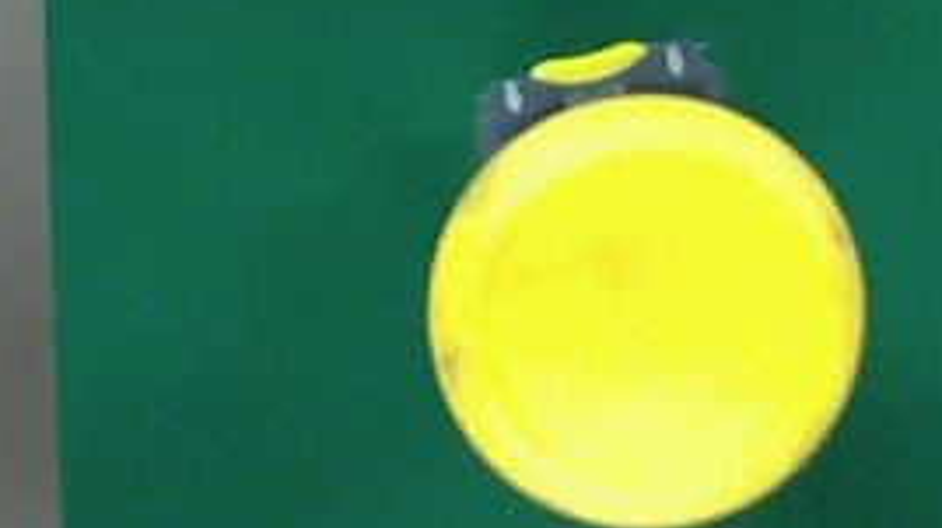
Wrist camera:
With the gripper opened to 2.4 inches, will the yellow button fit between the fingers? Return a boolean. true
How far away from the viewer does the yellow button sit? 6.1 inches
